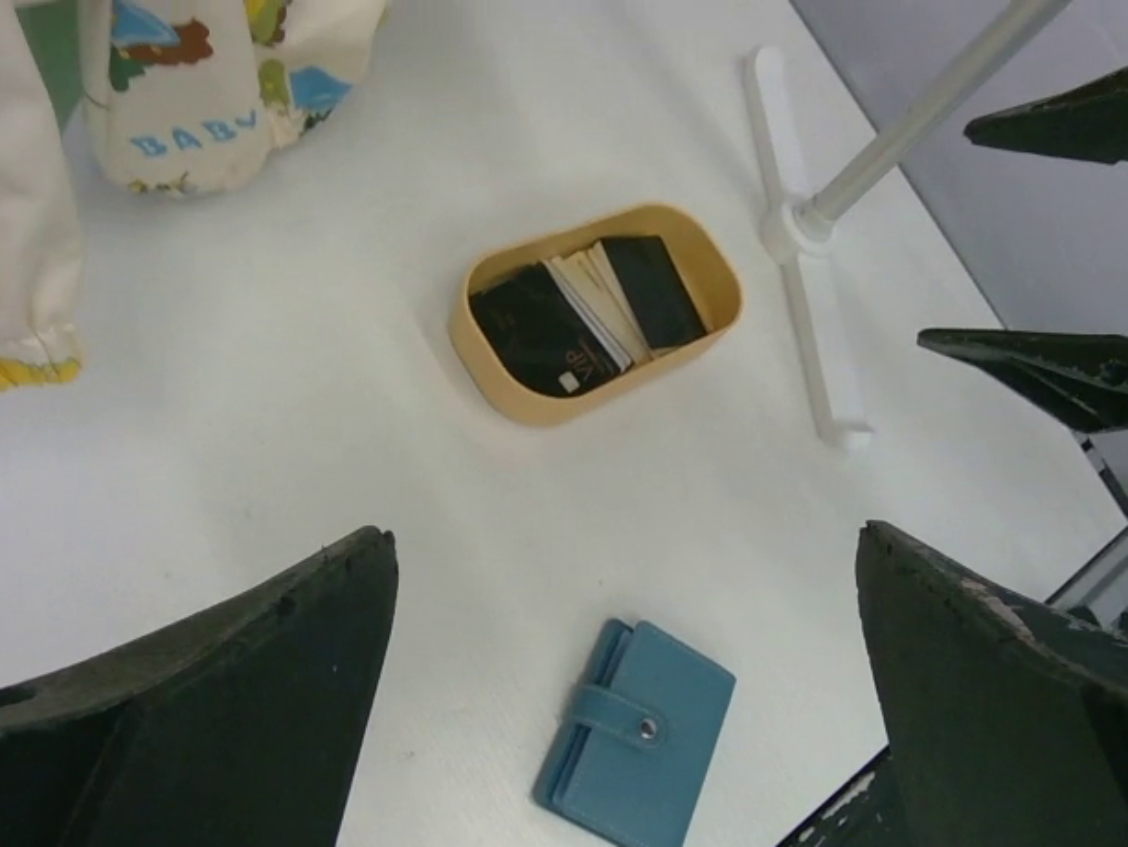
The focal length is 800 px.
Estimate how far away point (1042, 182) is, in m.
0.704
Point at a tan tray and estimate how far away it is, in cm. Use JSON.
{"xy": [531, 408], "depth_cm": 43.9}
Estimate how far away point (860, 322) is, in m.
0.626
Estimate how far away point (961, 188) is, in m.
0.758
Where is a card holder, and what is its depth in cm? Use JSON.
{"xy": [623, 772], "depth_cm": 39.2}
